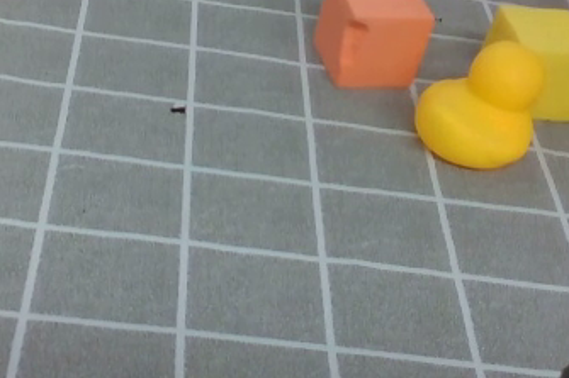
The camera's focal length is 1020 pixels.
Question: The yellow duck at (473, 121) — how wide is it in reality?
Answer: About 4.3 cm

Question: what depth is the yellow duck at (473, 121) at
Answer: About 42.0 cm

